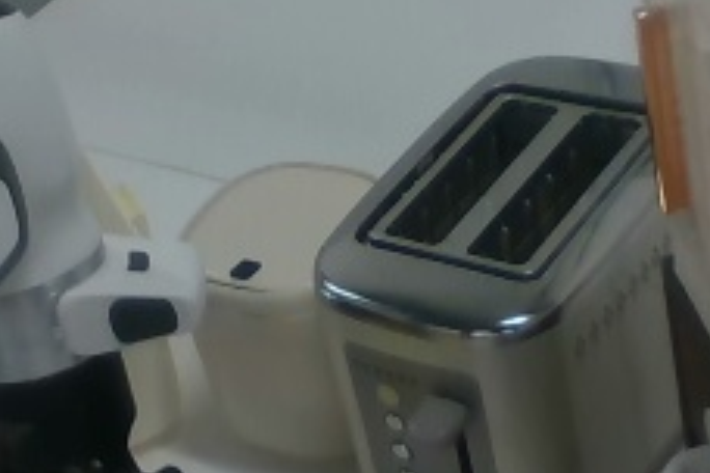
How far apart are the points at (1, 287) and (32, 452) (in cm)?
9.5
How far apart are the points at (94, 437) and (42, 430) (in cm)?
2.7
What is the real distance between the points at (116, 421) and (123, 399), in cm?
1.2
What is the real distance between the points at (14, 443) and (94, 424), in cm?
4.1
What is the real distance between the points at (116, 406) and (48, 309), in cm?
7.5
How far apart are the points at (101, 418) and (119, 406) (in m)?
0.015
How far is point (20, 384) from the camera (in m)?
0.935
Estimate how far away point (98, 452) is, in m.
0.935
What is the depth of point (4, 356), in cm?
90.1
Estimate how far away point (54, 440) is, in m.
0.926
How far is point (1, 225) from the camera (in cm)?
84.2
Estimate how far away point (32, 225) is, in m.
0.882
